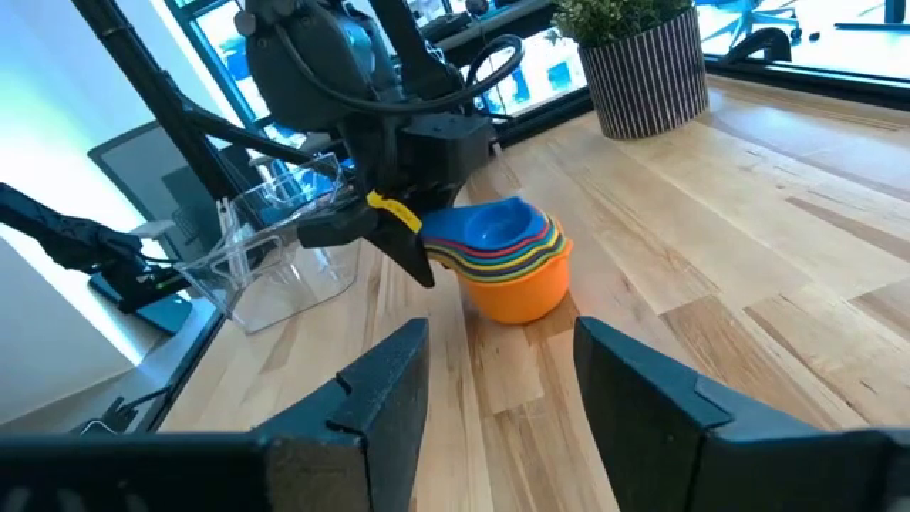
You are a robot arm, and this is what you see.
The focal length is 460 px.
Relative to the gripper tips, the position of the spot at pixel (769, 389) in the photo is lower.
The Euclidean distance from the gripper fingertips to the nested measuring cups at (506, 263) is 21.9 centimetres.
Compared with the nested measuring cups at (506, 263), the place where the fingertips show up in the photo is lower.
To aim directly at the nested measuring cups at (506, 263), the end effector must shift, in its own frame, down.
